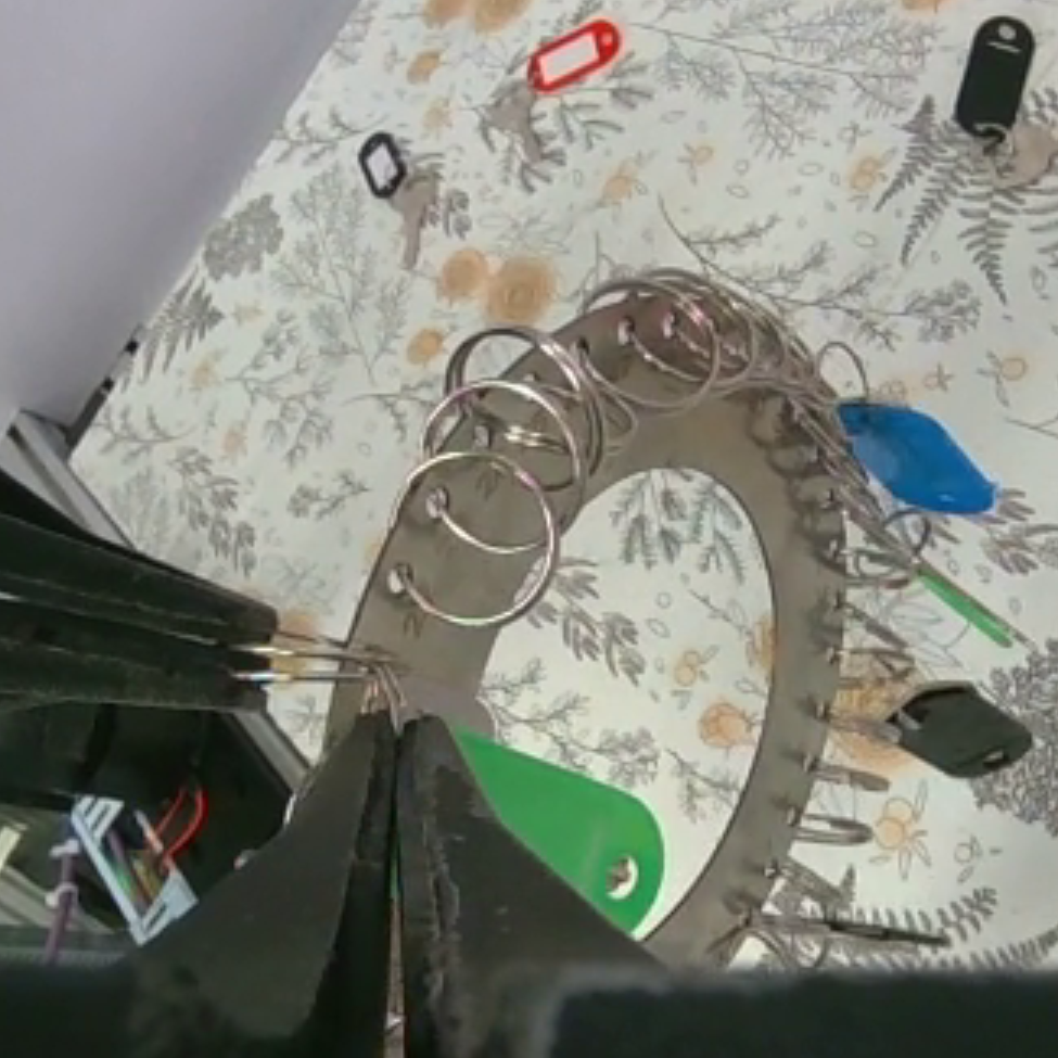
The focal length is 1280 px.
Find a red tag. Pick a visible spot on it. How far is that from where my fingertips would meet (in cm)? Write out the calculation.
Where the fingertips would meet: pixel (402, 737), depth ≈ 14.9 cm
Red tag: pixel (581, 50), depth ≈ 61.3 cm
Forward = object depth − fingertip depth = 61.3 − 14.9 = 46.4 cm
Right of the fingertips ≈ 8.4 cm
Down from the fingertips ≈ -27.3 cm
Total distance = √(forward² + right² + down²) = √(46.4² + 8.4² + (-27.3)²) = 54.5 cm
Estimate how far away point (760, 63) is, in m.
0.546
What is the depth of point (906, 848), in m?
0.421
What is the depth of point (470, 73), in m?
0.660
